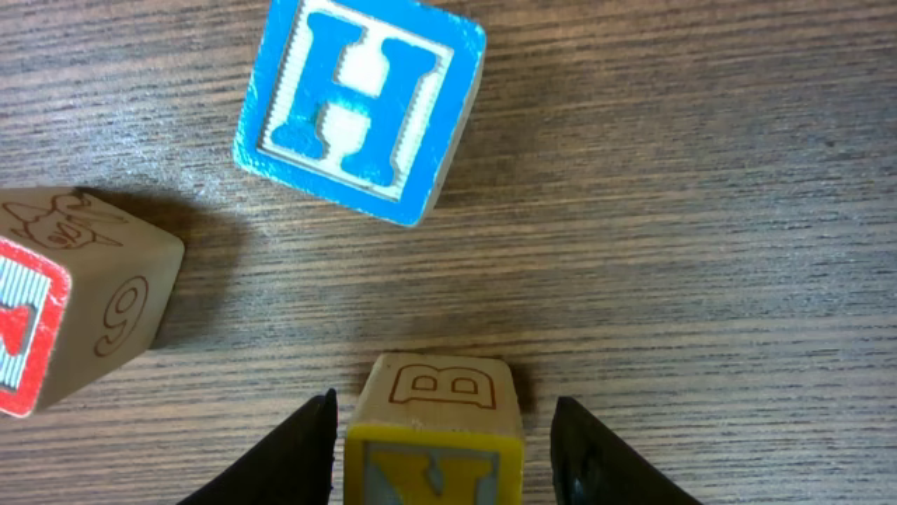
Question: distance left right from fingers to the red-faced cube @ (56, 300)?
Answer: Left 64mm.

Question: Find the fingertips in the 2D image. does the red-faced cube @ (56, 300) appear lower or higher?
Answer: Higher.

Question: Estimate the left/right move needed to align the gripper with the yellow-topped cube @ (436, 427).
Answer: Left 1mm.

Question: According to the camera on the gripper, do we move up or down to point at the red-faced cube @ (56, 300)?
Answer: Up.

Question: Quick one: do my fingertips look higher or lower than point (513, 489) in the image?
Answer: Higher.

